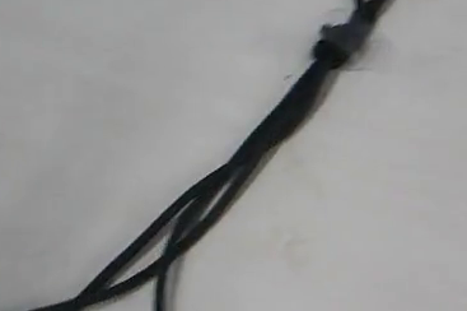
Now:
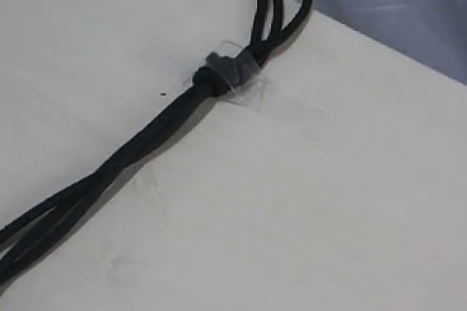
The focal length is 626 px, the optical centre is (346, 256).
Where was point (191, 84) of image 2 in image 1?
[313, 60]
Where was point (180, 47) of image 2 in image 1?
[289, 27]
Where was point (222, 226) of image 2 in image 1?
[369, 191]
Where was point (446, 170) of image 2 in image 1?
out of view
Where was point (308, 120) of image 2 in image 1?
[431, 70]
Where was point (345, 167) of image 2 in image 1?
out of view
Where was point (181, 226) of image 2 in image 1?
[330, 199]
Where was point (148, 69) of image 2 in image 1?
[265, 55]
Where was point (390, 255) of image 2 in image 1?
out of view
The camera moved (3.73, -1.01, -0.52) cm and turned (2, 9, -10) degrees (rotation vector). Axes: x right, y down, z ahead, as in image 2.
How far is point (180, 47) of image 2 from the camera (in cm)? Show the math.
Same point in image 1: (289, 27)
Lens distortion: small
With the camera's turn undone = (289, 27) rotated by (-2, -9, 10) degrees = (229, 32)
Shift in x = 229 - 180 = 49 px
Pixels from centre = 229 - 346 = -117 px
Depth = (focal length · move right - pixels from centre · move ahead) / shift = (626 · 3.73 - (-117) · (-0.52)) / 49 = (2334.98 - 60.84) / 49 = 2274.14 / 49 = 46.4 cm
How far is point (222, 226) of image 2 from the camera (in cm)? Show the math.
Same point in image 1: (369, 191)
Lens distortion: small
With the camera's turn undone = (369, 191) rotated by (-2, -9, 10) degrees = (280, 209)
Shift in x = 280 - 222 = 58 px
Pixels from centre = 280 - 346 = -66 px
Depth = (focal length · move right - pixels from centre · move ahead) / shift = (626 · 3.73 - (-66) · (-0.52)) / 58 = (2334.98 - 34.32) / 58 = 2300.66 / 58 = 39.7 cm
